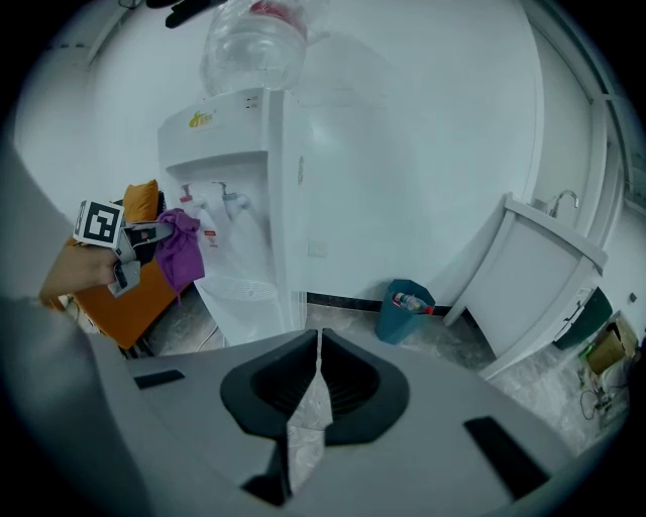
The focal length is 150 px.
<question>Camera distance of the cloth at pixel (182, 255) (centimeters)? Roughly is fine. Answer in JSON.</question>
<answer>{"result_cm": 26}</answer>
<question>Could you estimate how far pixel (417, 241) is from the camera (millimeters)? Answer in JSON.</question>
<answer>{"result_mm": 628}</answer>
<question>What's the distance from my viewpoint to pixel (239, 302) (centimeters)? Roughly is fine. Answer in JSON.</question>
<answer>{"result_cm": 38}</answer>
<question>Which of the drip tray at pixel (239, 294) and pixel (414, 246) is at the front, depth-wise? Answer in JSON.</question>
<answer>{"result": "drip tray at pixel (239, 294)"}</answer>
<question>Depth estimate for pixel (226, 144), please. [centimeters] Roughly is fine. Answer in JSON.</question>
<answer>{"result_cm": 19}</answer>
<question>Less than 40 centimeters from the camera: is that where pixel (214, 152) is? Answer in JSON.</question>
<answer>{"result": true}</answer>
